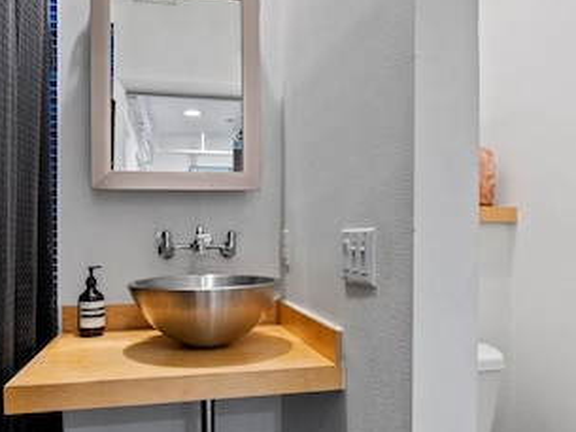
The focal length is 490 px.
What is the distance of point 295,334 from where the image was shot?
58.1 inches

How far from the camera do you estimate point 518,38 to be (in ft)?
6.67

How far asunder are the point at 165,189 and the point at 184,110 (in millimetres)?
275

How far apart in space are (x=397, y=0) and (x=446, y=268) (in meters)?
0.48

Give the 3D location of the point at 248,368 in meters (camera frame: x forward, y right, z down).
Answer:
(1.10, -0.09, 0.35)

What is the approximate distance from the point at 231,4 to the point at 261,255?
0.86 meters

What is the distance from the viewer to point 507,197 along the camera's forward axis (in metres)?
2.07

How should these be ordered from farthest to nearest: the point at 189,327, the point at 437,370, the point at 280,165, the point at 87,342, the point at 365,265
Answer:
the point at 280,165
the point at 87,342
the point at 189,327
the point at 365,265
the point at 437,370

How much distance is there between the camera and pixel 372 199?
0.99 metres

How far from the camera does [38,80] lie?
145cm

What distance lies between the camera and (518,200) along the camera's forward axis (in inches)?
79.0

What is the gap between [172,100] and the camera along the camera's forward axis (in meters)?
1.65

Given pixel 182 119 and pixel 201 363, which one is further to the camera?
pixel 182 119

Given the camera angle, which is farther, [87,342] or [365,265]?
[87,342]

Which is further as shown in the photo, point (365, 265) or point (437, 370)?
point (365, 265)

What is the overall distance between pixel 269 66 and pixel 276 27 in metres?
0.15

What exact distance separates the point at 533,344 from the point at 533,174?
65 centimetres

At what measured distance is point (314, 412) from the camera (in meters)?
1.36

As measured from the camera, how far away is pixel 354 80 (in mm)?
1102

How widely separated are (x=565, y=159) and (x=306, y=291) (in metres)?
1.07

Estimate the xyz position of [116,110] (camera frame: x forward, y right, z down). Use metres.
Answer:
(1.60, -0.56, -0.34)

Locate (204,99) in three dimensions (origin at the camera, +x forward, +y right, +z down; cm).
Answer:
(167, -28, -39)

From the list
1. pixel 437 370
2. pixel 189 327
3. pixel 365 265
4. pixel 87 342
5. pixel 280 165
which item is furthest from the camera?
pixel 280 165
